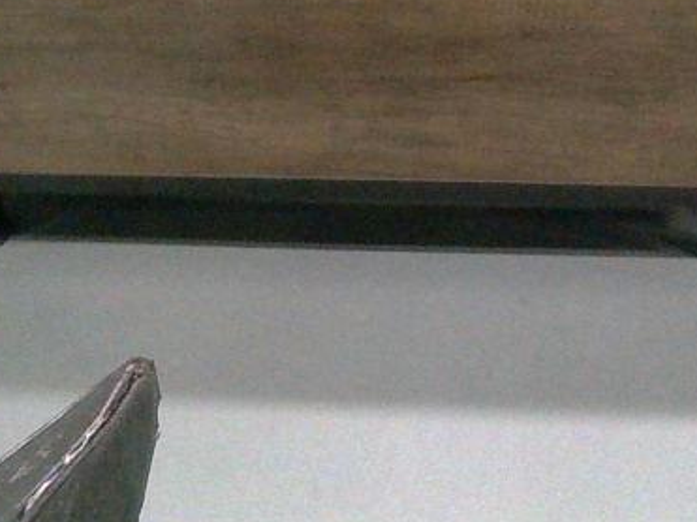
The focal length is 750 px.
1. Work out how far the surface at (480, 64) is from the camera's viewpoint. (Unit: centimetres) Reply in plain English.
Seen from the camera, the surface at (480, 64) lies at a depth of 91 centimetres.
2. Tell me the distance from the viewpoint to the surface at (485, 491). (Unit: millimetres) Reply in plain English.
The estimated depth of the surface at (485, 491) from the camera is 725 millimetres.
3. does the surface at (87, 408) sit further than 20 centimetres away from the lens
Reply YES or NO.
NO.
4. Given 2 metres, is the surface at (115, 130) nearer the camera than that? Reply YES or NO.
YES.
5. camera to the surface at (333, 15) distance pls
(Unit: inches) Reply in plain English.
In this image, the depth of the surface at (333, 15) is roughly 35 inches.
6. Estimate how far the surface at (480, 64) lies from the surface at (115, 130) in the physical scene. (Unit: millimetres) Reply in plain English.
Going straight from the surface at (115, 130) to the surface at (480, 64) covers 495 millimetres.
